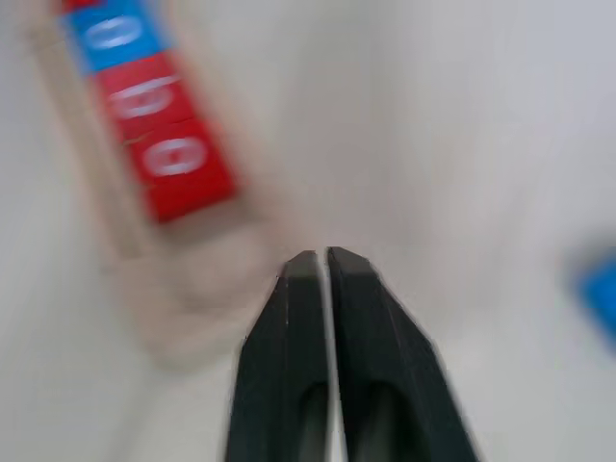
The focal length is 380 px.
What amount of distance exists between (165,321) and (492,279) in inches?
4.54

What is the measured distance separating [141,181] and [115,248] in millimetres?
24

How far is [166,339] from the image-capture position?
0.380 feet

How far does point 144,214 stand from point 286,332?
0.271ft

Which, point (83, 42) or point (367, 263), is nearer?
point (367, 263)

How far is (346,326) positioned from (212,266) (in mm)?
69

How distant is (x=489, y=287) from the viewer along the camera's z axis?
0.138 m

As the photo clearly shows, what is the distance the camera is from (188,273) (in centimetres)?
12.3

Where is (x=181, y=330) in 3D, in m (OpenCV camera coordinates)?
(-0.037, 0.031, 0.117)

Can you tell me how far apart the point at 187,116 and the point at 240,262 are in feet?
0.172

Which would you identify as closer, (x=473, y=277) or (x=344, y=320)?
(x=344, y=320)

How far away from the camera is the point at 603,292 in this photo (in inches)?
5.24

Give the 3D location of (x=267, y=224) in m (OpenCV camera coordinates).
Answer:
(-0.012, -0.002, 0.133)

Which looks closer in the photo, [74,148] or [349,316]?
[349,316]

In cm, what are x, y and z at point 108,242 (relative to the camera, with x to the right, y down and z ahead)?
(-6.4, 0.4, 12.5)

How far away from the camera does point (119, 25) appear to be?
0.448 ft

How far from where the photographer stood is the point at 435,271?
13.9 cm

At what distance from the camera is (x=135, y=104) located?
12.7cm

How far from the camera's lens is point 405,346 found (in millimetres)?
66

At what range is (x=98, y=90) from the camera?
0.421ft
